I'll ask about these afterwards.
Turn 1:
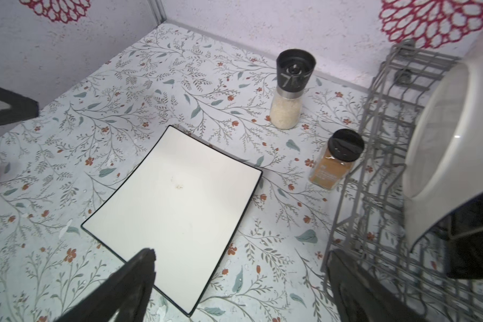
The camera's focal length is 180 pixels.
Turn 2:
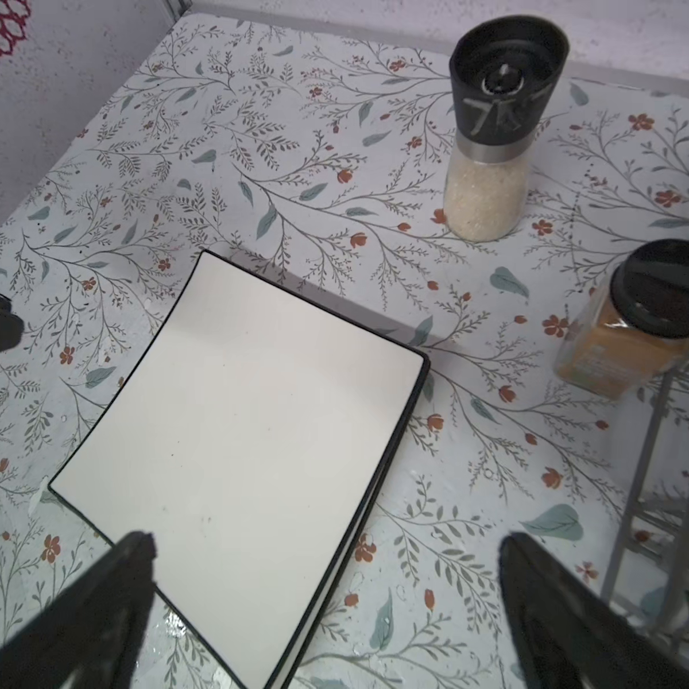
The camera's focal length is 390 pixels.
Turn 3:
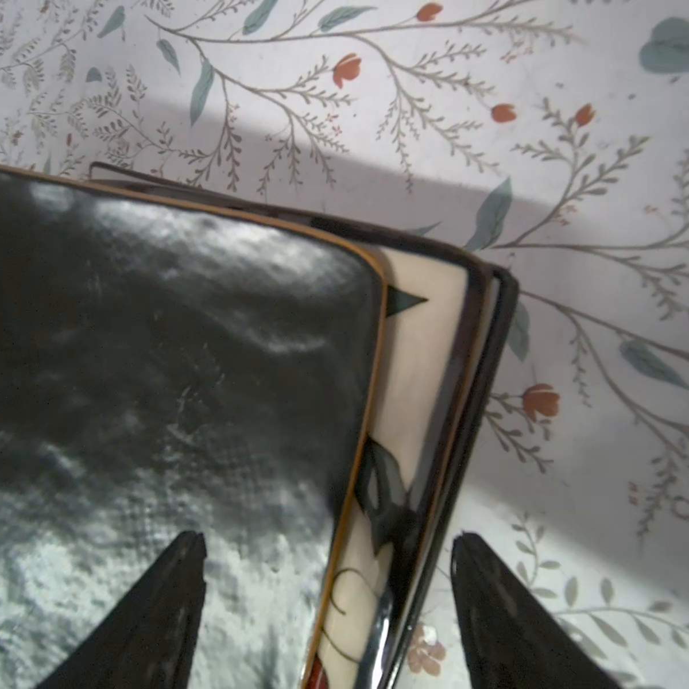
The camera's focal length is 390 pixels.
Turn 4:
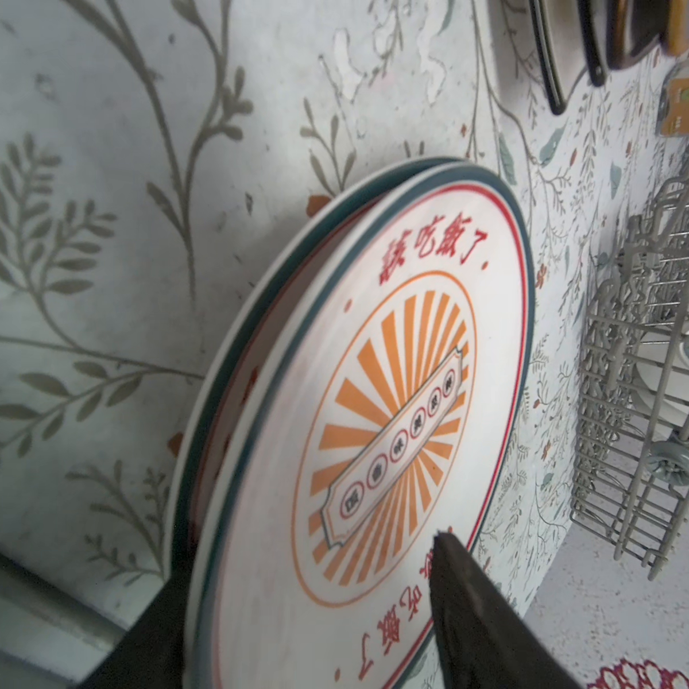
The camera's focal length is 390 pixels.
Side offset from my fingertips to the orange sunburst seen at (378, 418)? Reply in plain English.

About 17 mm right.

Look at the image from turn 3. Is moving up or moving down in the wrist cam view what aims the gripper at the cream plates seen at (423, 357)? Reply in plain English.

Move up in the image.

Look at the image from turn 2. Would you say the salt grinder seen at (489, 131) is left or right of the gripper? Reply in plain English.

Right for the salt grinder seen at (489, 131).

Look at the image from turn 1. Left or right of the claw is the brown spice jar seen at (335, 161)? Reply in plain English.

Right, judging by the image.

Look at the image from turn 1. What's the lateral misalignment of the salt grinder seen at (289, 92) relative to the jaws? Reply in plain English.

Roughly 84 mm right.

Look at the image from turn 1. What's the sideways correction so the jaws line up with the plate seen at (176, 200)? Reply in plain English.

112 mm left, approximately.

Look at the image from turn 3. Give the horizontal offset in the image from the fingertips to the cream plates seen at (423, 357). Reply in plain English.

I'd say 29 mm right.

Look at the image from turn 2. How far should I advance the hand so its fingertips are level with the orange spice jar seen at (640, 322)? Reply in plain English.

Estimated 100 mm.

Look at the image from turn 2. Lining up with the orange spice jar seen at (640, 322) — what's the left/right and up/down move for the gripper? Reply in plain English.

Move 148 mm right and 11 mm up to align with the orange spice jar seen at (640, 322).

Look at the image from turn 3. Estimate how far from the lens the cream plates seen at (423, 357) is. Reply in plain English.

Estimated at 112 mm.

